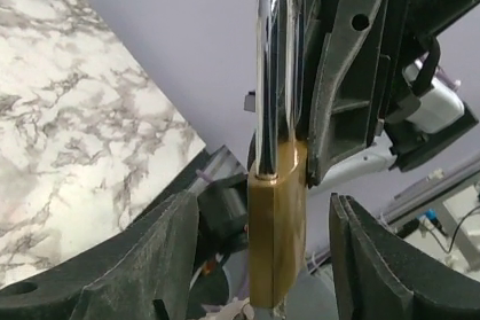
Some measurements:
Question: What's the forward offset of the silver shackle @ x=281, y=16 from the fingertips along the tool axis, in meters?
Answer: 0.036 m.

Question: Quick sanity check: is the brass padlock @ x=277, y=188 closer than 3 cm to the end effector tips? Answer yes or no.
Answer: Yes.

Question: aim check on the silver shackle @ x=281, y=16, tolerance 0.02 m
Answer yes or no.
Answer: No.

